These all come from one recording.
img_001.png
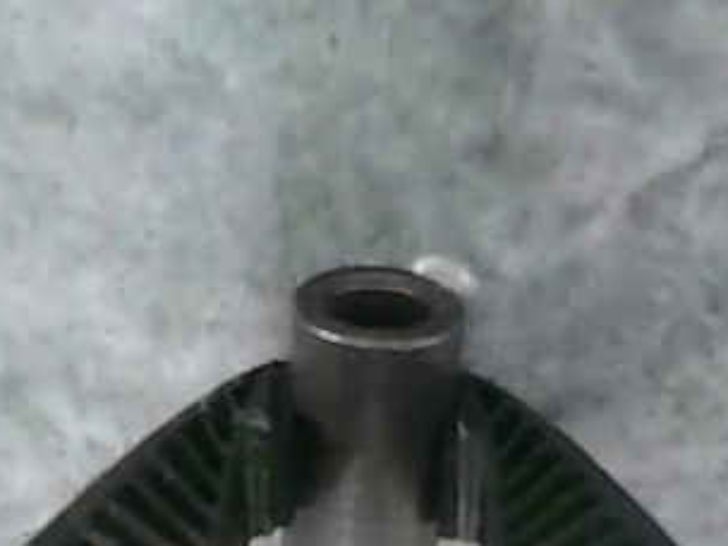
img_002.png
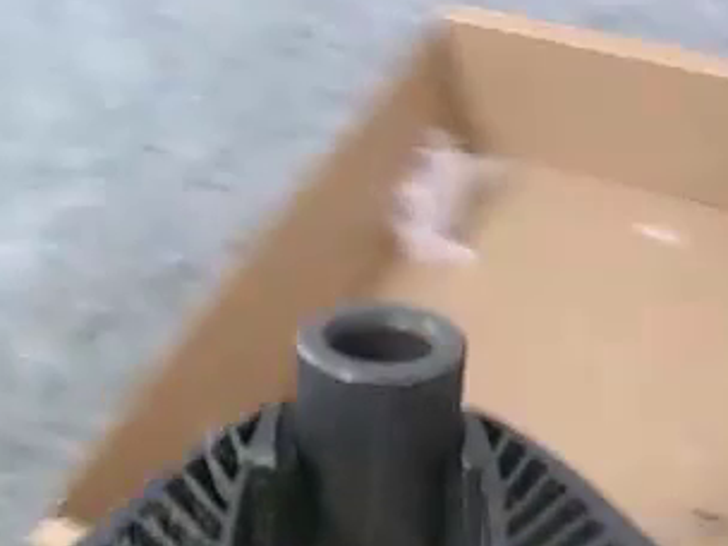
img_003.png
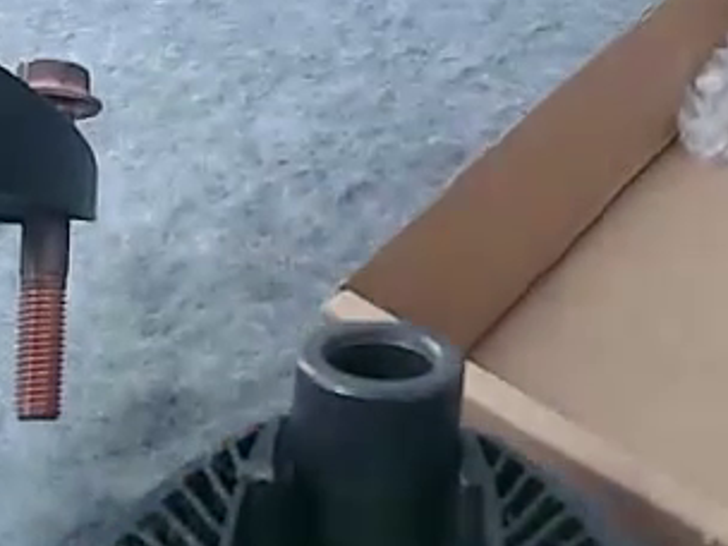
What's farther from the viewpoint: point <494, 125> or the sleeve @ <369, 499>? point <494, 125>
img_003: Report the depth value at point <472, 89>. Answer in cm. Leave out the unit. 31.7
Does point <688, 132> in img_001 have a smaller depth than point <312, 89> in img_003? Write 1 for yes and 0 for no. 1
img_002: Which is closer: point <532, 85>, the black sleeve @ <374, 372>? black sleeve @ <374, 372>
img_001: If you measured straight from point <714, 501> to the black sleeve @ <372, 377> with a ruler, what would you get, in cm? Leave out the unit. 4.8
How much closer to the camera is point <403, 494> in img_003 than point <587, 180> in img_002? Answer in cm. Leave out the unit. 15.3
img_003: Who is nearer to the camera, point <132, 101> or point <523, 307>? point <523, 307>
